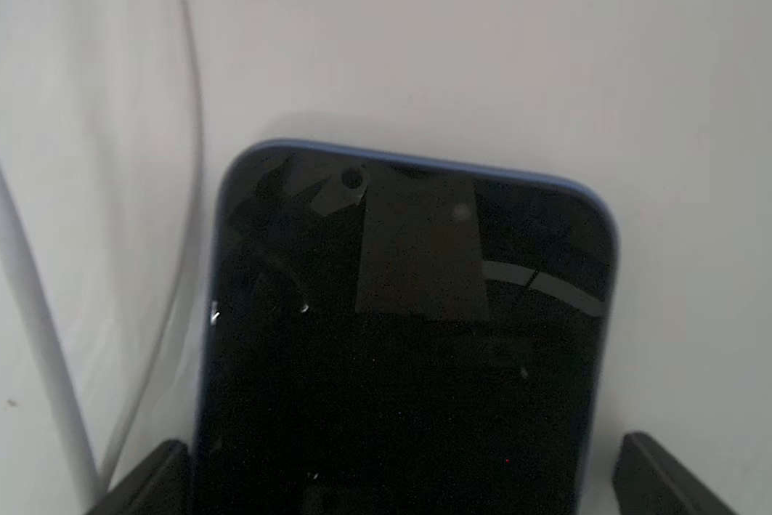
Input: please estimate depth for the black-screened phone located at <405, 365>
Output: approx. 9.0 cm
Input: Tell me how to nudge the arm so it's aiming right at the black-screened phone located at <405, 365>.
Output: 0.0 cm to the right, then 2.0 cm up
